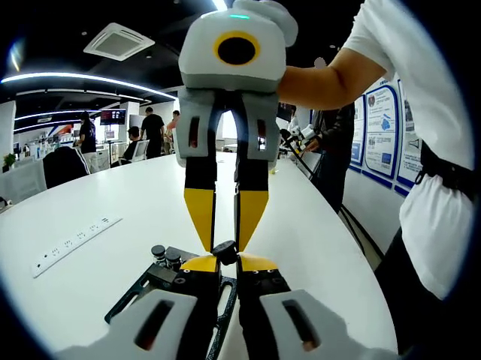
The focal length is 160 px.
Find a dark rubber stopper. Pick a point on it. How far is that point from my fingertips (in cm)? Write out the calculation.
Where the fingertips would meet: at (238, 256), depth ≈ 11.6 cm
Dark rubber stopper: at (225, 250), depth ≈ 10.7 cm
Forward = object depth − fingertip depth = 10.7 − 11.6 = -0.9 cm
Right of the fingertips ≈ -1.0 cm
Down from the fingertips ≈ -0.9 cm
Distance = √(forward² + right² + down²) = √((-0.9)² + (-1.0)² + (-0.9)²) = 1.6 cm
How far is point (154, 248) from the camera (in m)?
0.170
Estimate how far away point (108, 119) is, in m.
2.313
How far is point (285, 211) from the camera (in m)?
0.436
